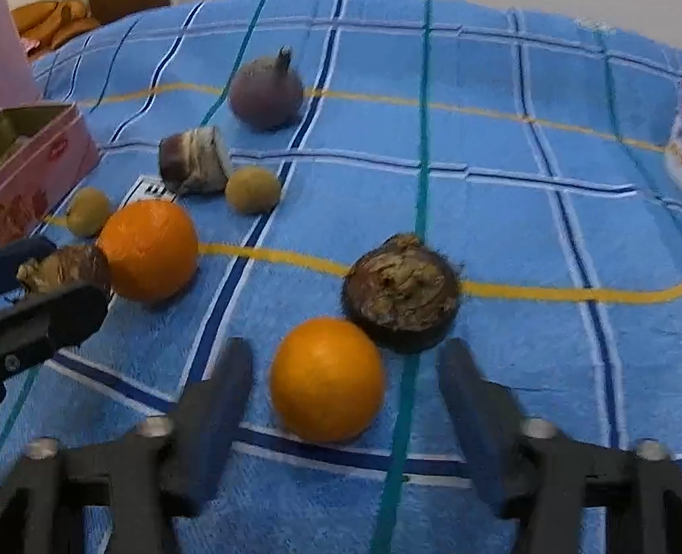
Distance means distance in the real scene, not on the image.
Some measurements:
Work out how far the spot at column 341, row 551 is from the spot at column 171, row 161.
192 millimeters
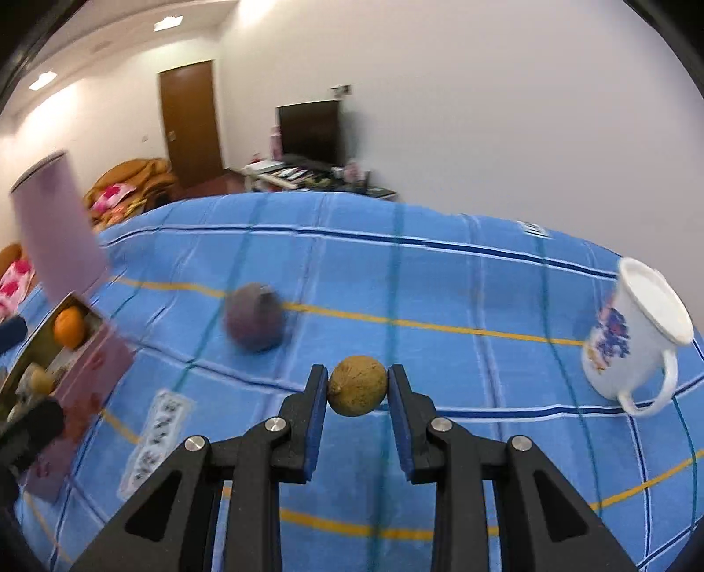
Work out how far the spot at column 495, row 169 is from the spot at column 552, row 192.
273 millimeters
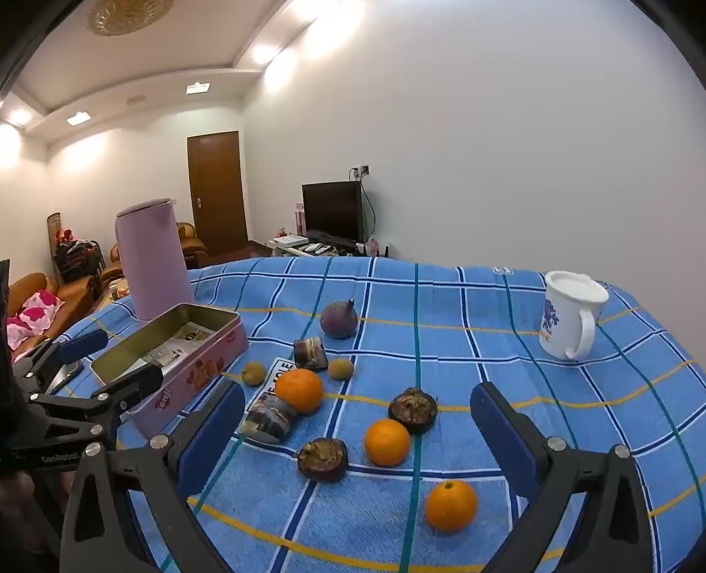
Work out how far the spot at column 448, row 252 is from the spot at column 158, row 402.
1524 millimeters
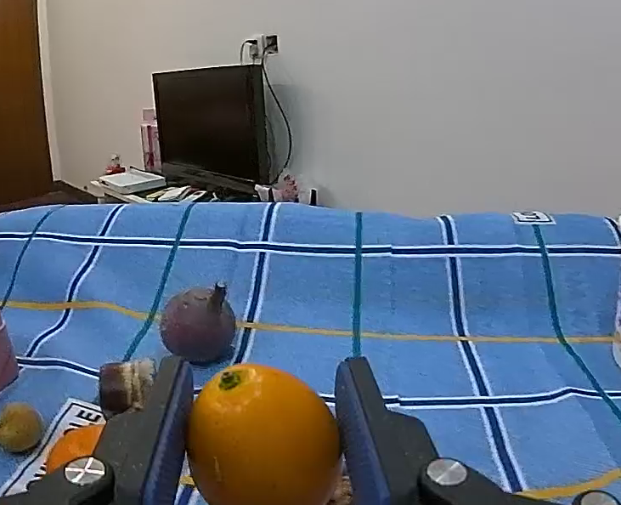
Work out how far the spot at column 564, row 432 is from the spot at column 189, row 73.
2078 millimeters
